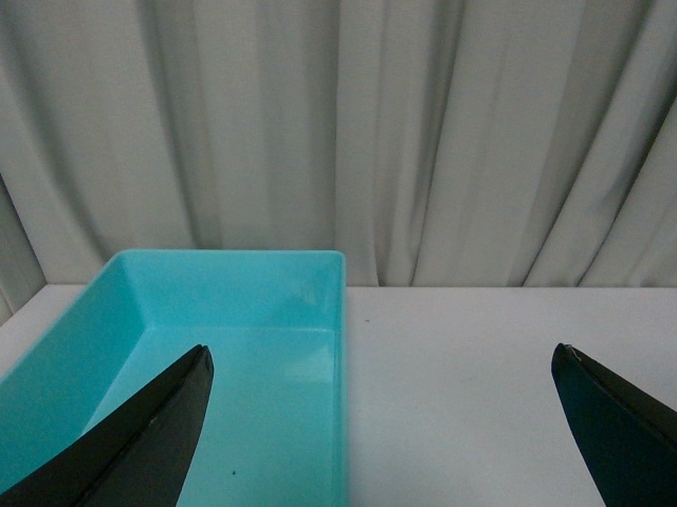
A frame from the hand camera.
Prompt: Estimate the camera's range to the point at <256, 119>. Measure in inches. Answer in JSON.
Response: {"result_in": 17.1}

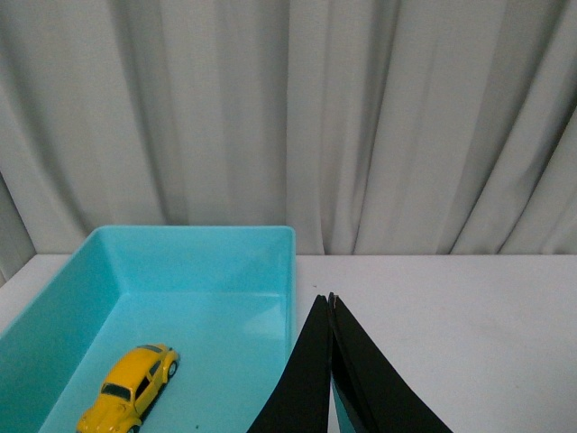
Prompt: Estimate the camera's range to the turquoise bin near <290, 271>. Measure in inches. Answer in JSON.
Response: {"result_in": 14.8}

